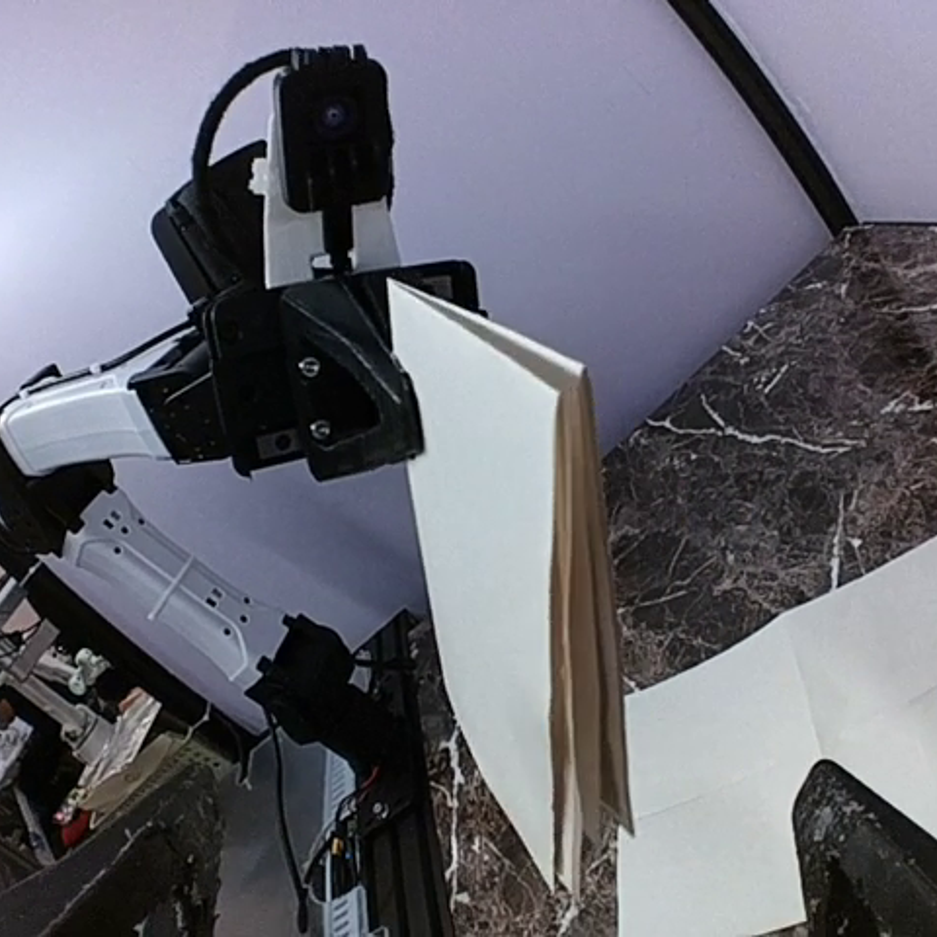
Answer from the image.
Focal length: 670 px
distance, fingertips to the sheet at (x=918, y=678) = 29 centimetres
